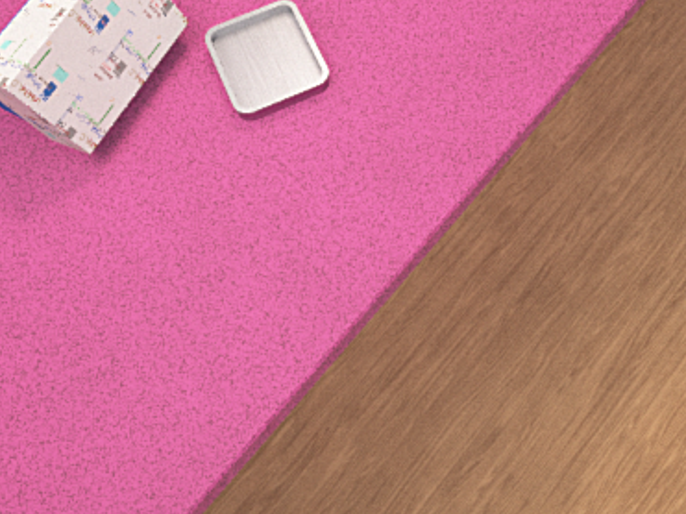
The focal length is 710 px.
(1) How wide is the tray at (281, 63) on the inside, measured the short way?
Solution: Approx. 0.063m.
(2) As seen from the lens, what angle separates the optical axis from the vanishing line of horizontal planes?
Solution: Approx. 71 degrees.
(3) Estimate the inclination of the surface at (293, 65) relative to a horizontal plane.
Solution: Approx. 0 degrees.
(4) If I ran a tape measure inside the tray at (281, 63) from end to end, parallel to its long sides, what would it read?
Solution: Approx. 0.071m.
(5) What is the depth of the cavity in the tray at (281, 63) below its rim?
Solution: Approx. 0.008m.
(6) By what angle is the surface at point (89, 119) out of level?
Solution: Approx. 68 degrees.
